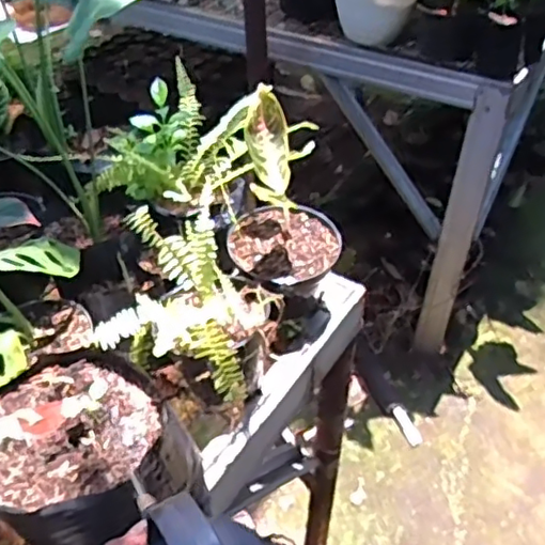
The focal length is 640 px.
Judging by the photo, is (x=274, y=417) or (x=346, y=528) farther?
(x=346, y=528)

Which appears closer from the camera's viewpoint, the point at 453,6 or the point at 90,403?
the point at 90,403

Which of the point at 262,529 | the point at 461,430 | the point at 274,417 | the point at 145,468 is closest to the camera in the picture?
the point at 145,468

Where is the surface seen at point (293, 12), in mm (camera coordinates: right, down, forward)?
(48, -603, 1484)

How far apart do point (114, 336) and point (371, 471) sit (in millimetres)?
1078

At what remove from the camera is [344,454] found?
1562 mm

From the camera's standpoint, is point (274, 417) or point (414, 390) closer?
point (274, 417)

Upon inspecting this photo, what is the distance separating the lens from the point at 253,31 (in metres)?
1.328

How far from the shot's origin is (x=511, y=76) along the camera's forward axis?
1.264 metres

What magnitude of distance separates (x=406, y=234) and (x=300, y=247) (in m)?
1.223

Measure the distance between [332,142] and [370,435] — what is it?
1293 millimetres

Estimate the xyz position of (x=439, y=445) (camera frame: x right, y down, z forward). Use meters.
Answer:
(0.414, 0.427, 1.610)

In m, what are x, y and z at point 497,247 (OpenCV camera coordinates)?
(0.728, -0.082, 2.096)

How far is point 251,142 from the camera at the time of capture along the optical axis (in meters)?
0.731

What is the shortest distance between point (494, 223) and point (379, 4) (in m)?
1.056

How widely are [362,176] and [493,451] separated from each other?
3.042 feet

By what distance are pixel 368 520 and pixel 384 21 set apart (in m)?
1.079

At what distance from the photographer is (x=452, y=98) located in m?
1.344

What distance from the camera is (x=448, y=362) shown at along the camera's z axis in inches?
70.41

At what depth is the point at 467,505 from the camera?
151.9cm

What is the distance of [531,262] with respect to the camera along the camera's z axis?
6.806 feet

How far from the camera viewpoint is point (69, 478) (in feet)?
1.622

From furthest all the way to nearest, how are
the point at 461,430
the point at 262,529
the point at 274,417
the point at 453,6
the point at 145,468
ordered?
the point at 461,430 → the point at 262,529 → the point at 453,6 → the point at 274,417 → the point at 145,468
